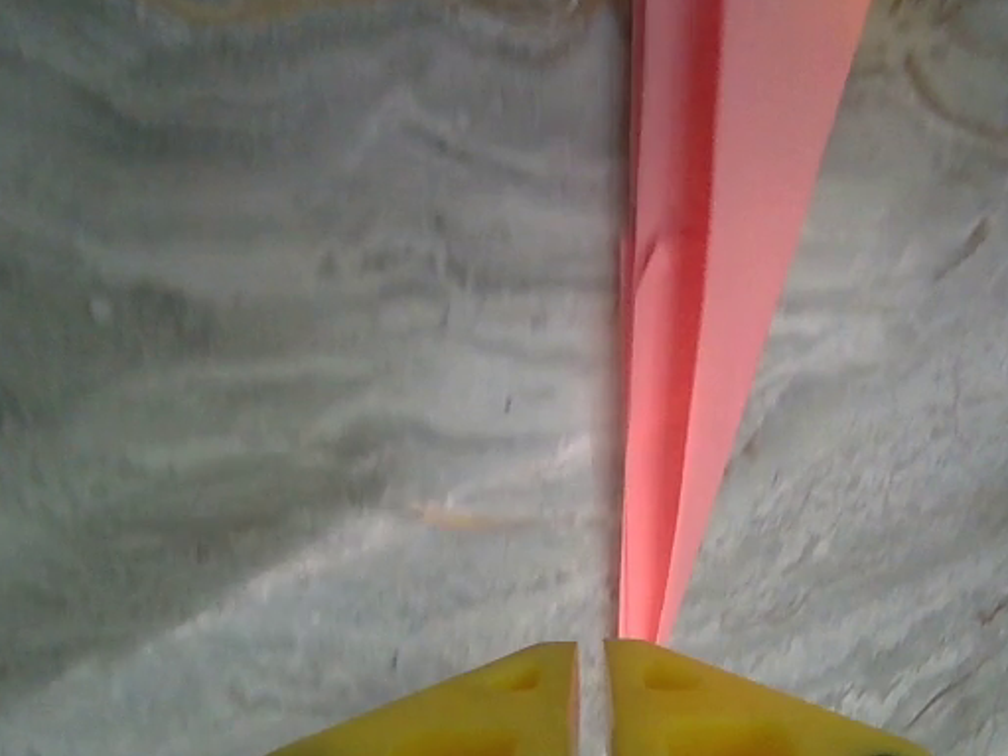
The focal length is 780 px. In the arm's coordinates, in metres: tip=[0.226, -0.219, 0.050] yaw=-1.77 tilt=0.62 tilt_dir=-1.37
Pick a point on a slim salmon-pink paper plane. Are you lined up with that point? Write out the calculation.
Slim salmon-pink paper plane: pixel (748, 2)
Spot straight below the gripper: (451, 561)
Offset right in the picture: about 0.056 m
Offset up in the picture: about 0.090 m
Picture right, in the arm's axes = (cos(yaw), sin(yaw)) = (cos(-1.77), sin(-1.77)) = (-0.198, -0.980)
Picture up, in the arm's axes = (-sin(yaw), cos(yaw)) = (0.980, -0.198)
Move = offset right * picture right + offset up * picture up = 0.056 * (-0.198, -0.980) + 0.090 * (0.980, -0.198) = (0.077, -0.073) m
Target = tip + move = (0.226, -0.219) + (0.077, -0.073) = (0.303, -0.292) m
Length of the move = sqrt(0.077^2 + (-0.073)^2) = 0.106 m
Lined up (within 0.02 m)? 0.106 >= 0.02, so no
